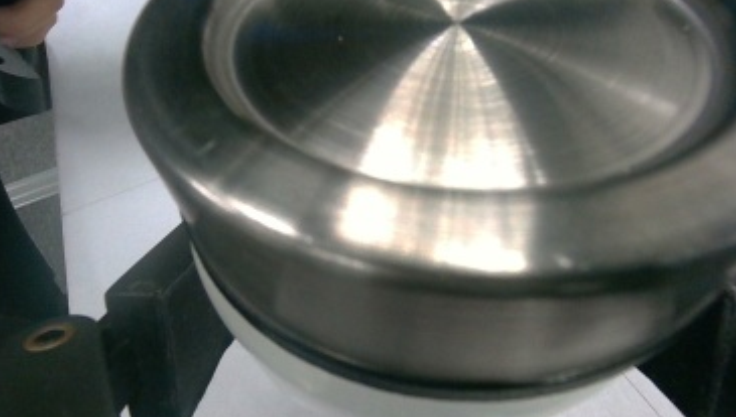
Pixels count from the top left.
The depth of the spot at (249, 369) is 7 in.
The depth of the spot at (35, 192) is 50 in.
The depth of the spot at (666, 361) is 3 in.
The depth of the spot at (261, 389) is 7 in.
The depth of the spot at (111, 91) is 12 in.
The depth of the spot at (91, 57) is 13 in.
